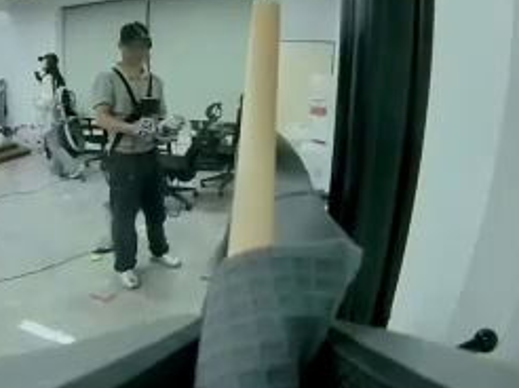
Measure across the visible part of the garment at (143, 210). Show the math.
Actual span ≈ 32.9 cm
Edges: (109, 212), (162, 209)
Span in the image = √((162 − 109)² + (212 − 209)²) = 53 px
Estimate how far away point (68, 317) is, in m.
1.51
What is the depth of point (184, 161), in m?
3.24
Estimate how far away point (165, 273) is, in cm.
202.8
